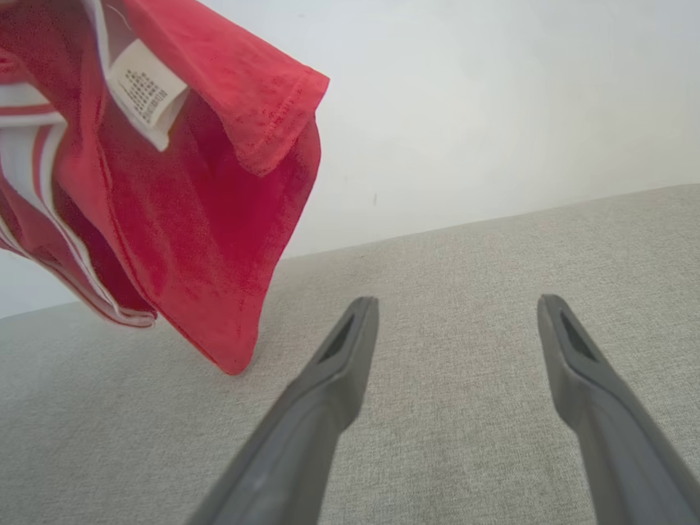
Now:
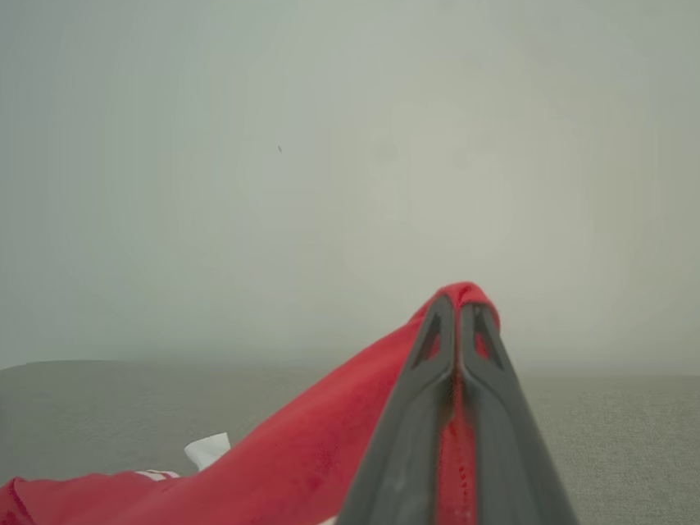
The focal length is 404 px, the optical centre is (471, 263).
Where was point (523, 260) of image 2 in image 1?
[456, 125]
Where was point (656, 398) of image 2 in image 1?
[597, 206]
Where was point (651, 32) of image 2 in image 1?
out of view
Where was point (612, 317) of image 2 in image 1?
[551, 166]
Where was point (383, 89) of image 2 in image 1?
out of view
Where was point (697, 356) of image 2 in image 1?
[635, 189]
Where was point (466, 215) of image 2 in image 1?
[391, 87]
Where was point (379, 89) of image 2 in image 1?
out of view
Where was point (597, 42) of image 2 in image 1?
out of view
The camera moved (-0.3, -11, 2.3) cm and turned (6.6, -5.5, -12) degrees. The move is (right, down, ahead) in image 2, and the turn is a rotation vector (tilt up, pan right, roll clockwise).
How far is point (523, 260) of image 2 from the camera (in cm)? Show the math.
In image 1: (456, 125)
Lens distortion: small
With the camera's turn undone = (456, 125) rotated by (-6.6, 5.5, 12) degrees = (518, 178)
Parallax in y = 178 - 260 = -82 px
Pixels from centre = 178 - 263 = -85 px
Depth = (focal length × move down - pixels from centre × move ahead) / parallax = (404 × (-11) - (-85) × 2.3) / (-82) = (-4444 - (-195.5)) / (-82) = -4248.5 / (-82) = 51.8 cm
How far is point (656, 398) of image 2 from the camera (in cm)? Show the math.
In image 1: (597, 206)
Lens distortion: small
With the camera's turn undone = (597, 206) rotated by (-6.6, 5.5, 12) degrees = (644, 284)
Parallax in y = 284 - 398 = -114 px
Pixels from centre = 284 - 263 = 21 px
Depth = (focal length × move down - pixels from centre × move ahead) / parallax = (404 × (-11) - 21 × 2.3) / (-114) = (-4444 - 48.3) / (-114) = -4492.3 / (-114) = 39.4 cm
